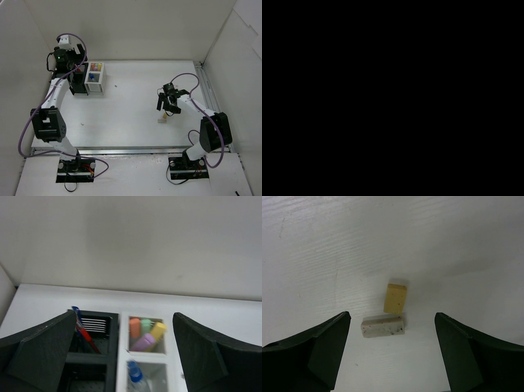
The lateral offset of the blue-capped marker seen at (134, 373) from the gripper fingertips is 1.4 cm to the right.
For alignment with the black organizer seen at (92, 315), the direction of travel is left.
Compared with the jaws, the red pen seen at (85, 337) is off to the left.
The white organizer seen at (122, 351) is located 16.8 cm from the end effector's fingertips.
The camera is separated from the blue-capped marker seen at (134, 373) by 27.9 cm.
